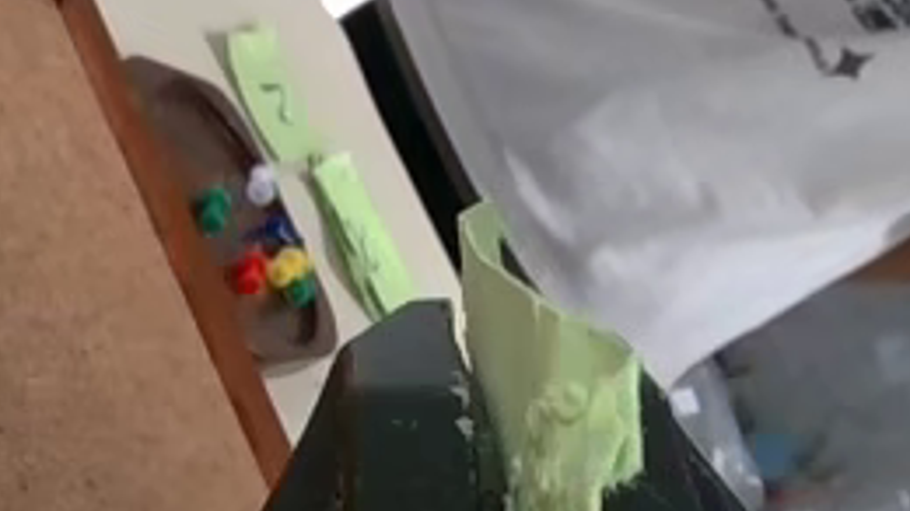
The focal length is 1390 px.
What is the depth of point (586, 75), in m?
0.923
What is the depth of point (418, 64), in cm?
95.4
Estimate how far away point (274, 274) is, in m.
0.378
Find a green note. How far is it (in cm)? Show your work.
Location: (260, 78)
Endpoints: (241, 28), (295, 158)
Apparent size = sqrt((295 - 241)**2 + (158 - 28)**2) = 141 px
Physical size ~ 5.2 cm
Distance from the camera = focal length * physical size / apparent size = 1390 * 5.2 / 141 = 51.3 cm
